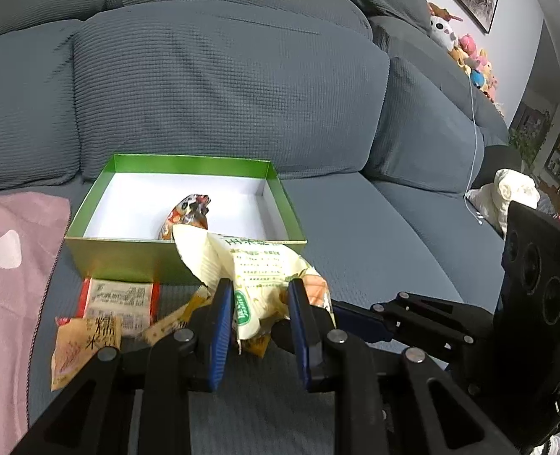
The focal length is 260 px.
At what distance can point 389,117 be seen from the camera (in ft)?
1.90

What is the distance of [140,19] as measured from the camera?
0.875ft

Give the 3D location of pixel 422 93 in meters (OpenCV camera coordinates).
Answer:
(0.382, -0.349, 0.537)

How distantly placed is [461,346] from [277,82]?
0.45 metres

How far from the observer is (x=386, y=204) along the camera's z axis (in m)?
0.57

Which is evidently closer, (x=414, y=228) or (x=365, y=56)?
(x=365, y=56)

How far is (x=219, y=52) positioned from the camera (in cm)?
34.2

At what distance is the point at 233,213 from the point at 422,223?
1.530 ft

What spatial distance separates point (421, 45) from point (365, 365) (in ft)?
3.16

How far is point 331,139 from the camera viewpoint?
0.52 meters

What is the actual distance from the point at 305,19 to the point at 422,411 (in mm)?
582

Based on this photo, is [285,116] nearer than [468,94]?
Yes

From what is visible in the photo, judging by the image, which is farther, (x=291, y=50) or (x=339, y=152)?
(x=339, y=152)

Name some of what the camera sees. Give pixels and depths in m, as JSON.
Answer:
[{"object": "sofa seat", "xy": [370, 242], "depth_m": 0.439}, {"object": "pale green snack bag", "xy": [253, 280], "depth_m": 0.118}, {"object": "green box", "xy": [131, 257], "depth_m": 0.233}]

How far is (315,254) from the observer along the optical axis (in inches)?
14.96

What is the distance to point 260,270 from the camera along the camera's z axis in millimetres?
123

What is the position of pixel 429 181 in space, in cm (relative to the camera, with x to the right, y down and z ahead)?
(48.6, -14.5, 72.3)

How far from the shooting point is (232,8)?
33.2 cm
